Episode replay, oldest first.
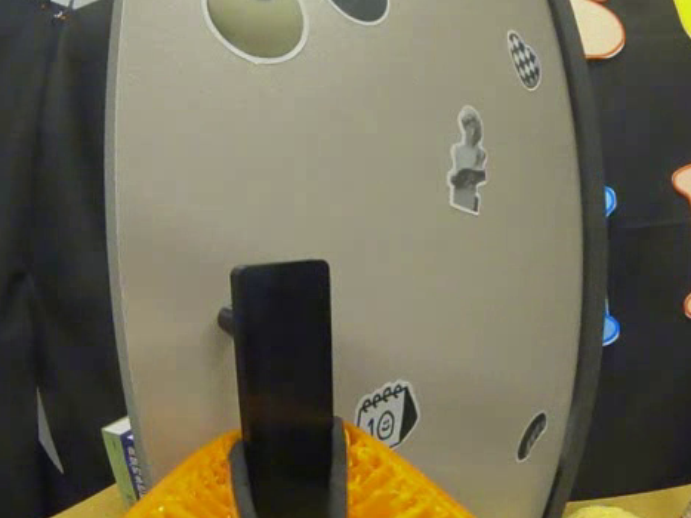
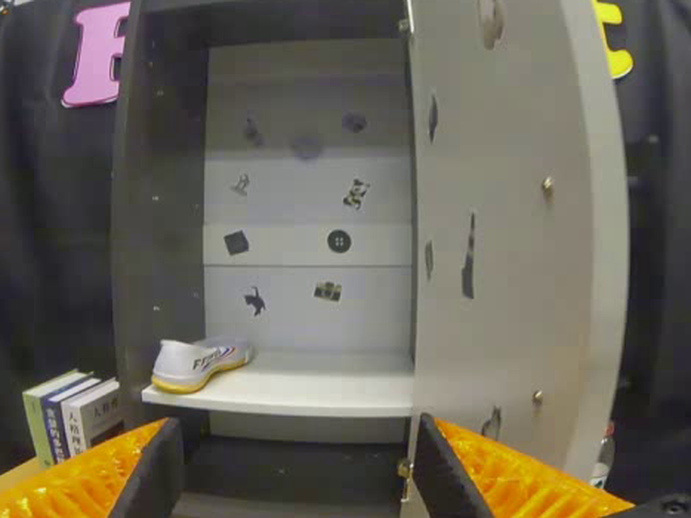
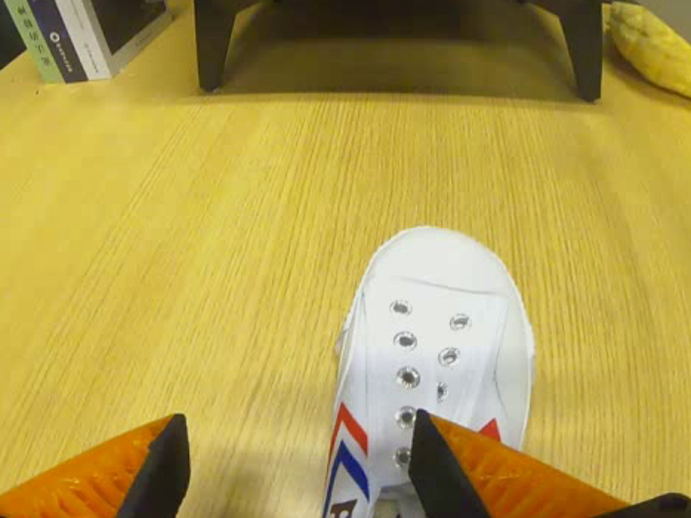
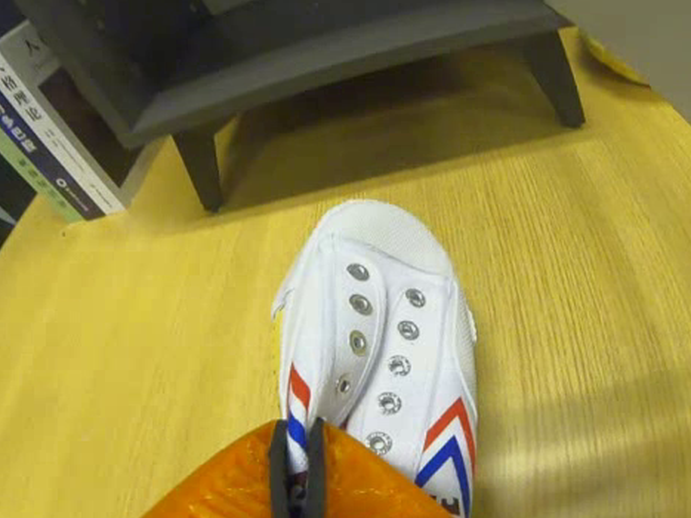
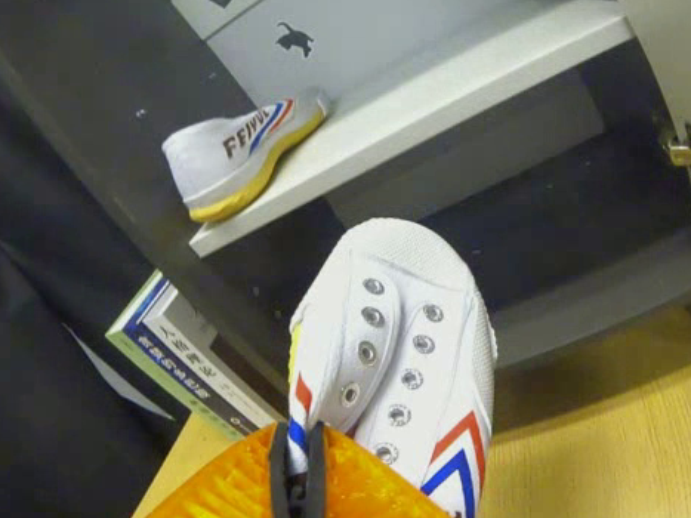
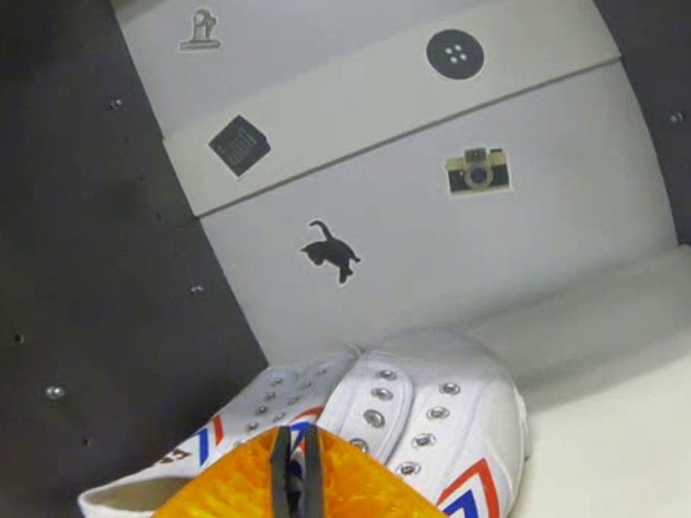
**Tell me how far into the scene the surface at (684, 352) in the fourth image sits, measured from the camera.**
Somewhere near 20.2 centimeters.

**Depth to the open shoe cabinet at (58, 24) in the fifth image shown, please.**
About 27.7 centimeters from the camera.

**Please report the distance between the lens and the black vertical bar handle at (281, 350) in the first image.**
13.6 centimeters from the camera.

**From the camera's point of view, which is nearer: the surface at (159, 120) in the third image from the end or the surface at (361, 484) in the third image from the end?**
I'd say the surface at (361, 484) in the third image from the end.

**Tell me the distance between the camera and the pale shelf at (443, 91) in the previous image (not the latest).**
Looks like 26.6 centimeters.

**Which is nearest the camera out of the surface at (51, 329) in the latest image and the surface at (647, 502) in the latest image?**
the surface at (647, 502) in the latest image

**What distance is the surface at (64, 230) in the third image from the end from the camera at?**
48.2 centimeters, roughly.

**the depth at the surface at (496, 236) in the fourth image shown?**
Somewhere near 29.2 centimeters.

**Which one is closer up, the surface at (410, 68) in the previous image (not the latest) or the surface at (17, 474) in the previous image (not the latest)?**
The surface at (410, 68) in the previous image (not the latest) is nearer.

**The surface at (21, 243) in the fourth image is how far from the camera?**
Around 50.3 centimeters.

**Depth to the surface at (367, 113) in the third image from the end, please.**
Estimated at 42.2 centimeters.

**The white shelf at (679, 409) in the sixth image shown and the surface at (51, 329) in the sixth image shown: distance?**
Close to 26.6 centimeters.

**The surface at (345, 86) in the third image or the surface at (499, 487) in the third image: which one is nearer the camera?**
Closer: the surface at (499, 487) in the third image

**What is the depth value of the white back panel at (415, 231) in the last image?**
Maybe 31.4 centimeters.

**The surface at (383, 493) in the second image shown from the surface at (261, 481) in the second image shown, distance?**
16.8 centimeters

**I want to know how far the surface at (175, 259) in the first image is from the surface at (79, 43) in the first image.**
I get 114.6 centimeters.

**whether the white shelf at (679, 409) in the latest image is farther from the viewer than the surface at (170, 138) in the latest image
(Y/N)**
N

